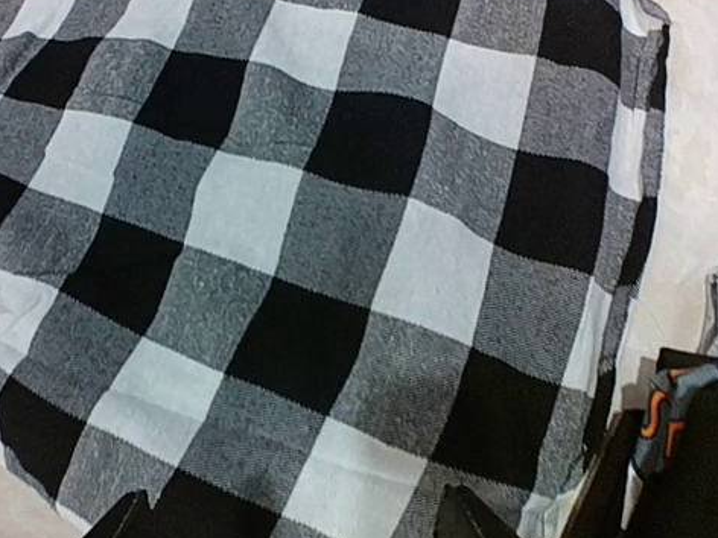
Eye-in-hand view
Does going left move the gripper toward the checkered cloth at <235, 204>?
yes
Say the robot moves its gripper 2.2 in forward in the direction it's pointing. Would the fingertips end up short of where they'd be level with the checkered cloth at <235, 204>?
yes
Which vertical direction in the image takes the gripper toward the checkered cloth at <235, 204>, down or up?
up
